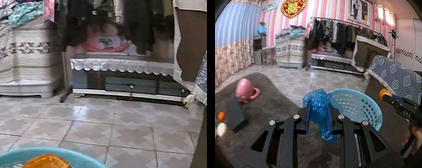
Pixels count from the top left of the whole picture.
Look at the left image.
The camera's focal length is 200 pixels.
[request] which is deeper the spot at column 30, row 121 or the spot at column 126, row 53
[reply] the spot at column 126, row 53
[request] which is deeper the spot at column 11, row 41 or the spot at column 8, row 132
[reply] the spot at column 11, row 41
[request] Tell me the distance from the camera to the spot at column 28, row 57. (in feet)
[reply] about 6.0 feet
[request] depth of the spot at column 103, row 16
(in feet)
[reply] about 5.9 feet
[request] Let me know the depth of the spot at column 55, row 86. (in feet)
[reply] about 6.7 feet
